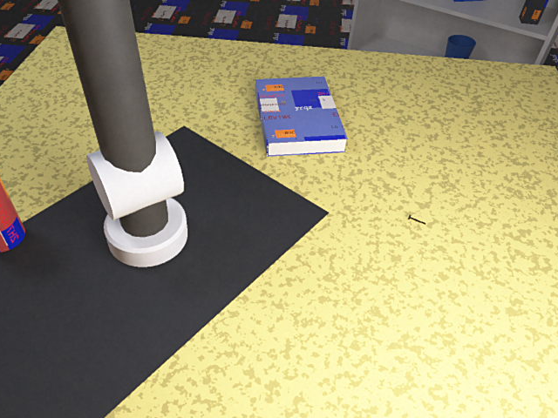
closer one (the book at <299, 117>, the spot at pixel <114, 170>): the spot at pixel <114, 170>
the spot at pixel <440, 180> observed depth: 29.2 inches
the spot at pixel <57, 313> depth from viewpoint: 21.6 inches
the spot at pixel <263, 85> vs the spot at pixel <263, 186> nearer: the spot at pixel <263, 186>
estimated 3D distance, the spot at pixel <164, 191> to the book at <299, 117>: 12.7 inches
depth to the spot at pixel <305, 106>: 32.0 inches
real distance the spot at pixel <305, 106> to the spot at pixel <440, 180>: 9.5 inches
